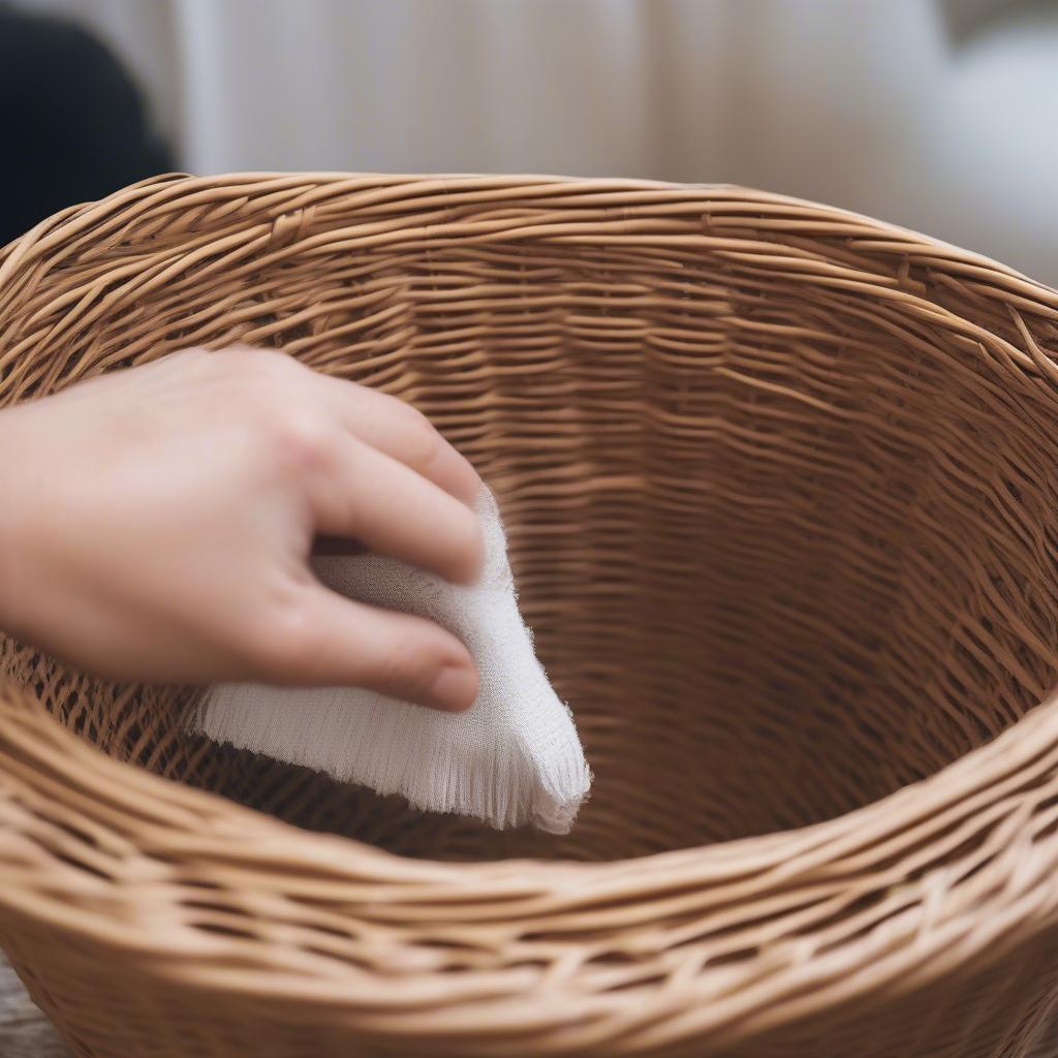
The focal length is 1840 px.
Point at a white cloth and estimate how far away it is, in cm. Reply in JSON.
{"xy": [416, 740], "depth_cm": 57.7}
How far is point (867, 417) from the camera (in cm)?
65.1
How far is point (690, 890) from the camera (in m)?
0.405
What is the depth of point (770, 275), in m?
0.649
